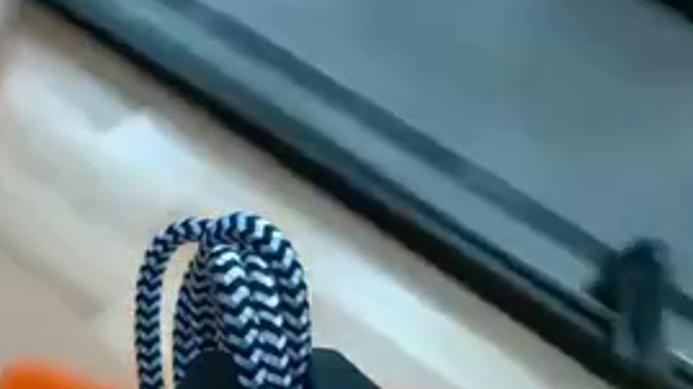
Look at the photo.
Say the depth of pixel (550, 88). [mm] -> Approx. 2161mm
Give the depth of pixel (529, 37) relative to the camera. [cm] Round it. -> Approx. 230cm
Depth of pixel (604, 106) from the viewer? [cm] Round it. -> Approx. 217cm
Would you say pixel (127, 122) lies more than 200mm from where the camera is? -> Yes
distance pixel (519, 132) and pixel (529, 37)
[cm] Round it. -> Approx. 40cm
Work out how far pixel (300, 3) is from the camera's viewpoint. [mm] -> Approx. 2124mm
